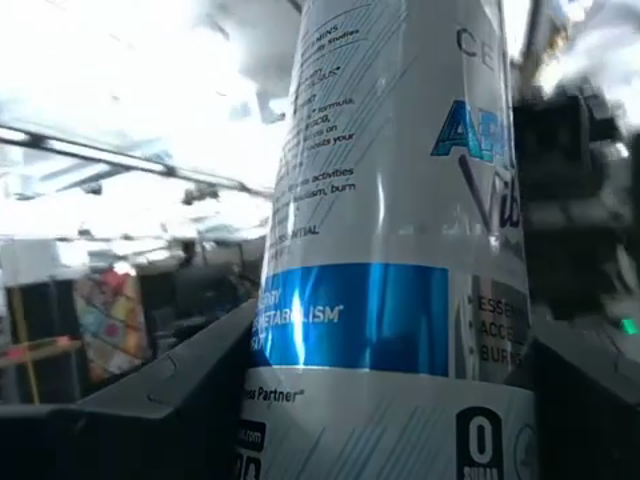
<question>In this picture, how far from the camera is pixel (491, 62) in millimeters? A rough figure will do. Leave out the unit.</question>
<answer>84</answer>
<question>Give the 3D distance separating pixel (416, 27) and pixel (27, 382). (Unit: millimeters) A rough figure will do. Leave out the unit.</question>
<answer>4278</answer>
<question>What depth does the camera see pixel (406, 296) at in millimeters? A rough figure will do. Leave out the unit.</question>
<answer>66</answer>
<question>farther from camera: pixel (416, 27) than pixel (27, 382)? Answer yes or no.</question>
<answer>No</answer>
